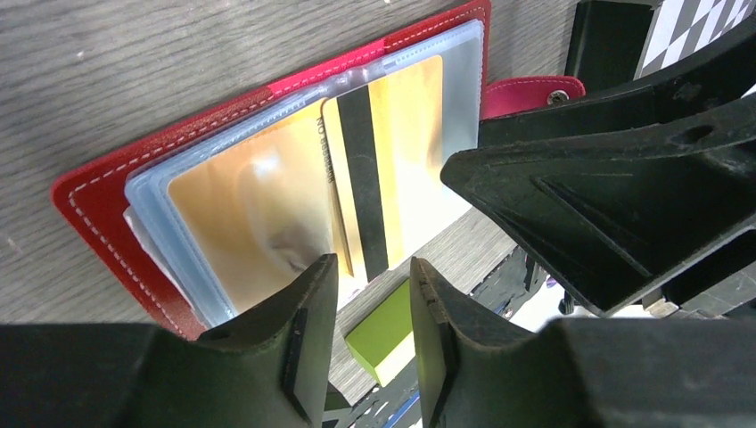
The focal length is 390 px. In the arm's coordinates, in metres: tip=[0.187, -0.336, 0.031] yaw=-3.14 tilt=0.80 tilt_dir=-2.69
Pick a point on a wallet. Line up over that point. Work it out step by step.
Wallet: pixel (93, 185)
Spot straight below the gripper: (353, 251)
Error right in the image ≈ -0.072 m
Error up in the image ≈ 0.053 m
Image right, in the arm's axes = (cos(yaw), sin(yaw)) = (cos(-3.14), sin(-3.14)) = (-1.000, -0.002)
Image up, in the arm's axes = (-sin(yaw), cos(yaw)) = (0.002, -1.000)
Move = error right × image right + error up × image up = -0.072 × (-1.000, -0.002) + 0.053 × (0.002, -1.000) = (0.072, -0.053) m
Goal = tip + move = (0.187, -0.336) + (0.072, -0.053) = (0.259, -0.389) m
Length of the move = √(0.072² + (-0.053)²) = 0.089 m
Lined up to begin with (within 0.02 m)? 0.089 ≥ 0.02, so no
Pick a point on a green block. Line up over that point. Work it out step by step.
Green block: pixel (379, 341)
Spot straight below the gripper: (353, 251)
Error right in the image ≈ 0.013 m
Error up in the image ≈ -0.062 m
Image right, in the arm's axes = (cos(yaw), sin(yaw)) = (cos(-3.14), sin(-3.14)) = (-1.000, -0.002)
Image up, in the arm's axes = (-sin(yaw), cos(yaw)) = (0.002, -1.000)
Move = error right × image right + error up × image up = 0.013 × (-1.000, -0.002) + (-0.062) × (0.002, -1.000) = (-0.013, 0.062) m
Goal = tip + move = (0.187, -0.336) + (-0.013, 0.062) = (0.174, -0.274) m
Length of the move = √((-0.013)² + 0.062²) = 0.063 m
Lined up to begin with (within 0.02 m)? 0.063 ≥ 0.02, so no
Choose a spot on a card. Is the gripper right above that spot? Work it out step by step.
Card: pixel (382, 119)
Spot straight below the gripper: (353, 251)
Error right in the image ≈ 0.014 m
Error up in the image ≈ 0.051 m
Image right, in the arm's axes = (cos(yaw), sin(yaw)) = (cos(-3.14), sin(-3.14)) = (-1.000, -0.002)
Image up, in the arm's axes = (-sin(yaw), cos(yaw)) = (0.002, -1.000)
Move = error right × image right + error up × image up = 0.014 × (-1.000, -0.002) + 0.051 × (0.002, -1.000) = (-0.014, -0.051) m
Goal = tip + move = (0.187, -0.336) + (-0.014, -0.051) = (0.173, -0.387) m
Length of the move = √((-0.014)² + (-0.051)²) = 0.053 m
Lined up (within 0.02 m)? 0.053 ≥ 0.02, so no
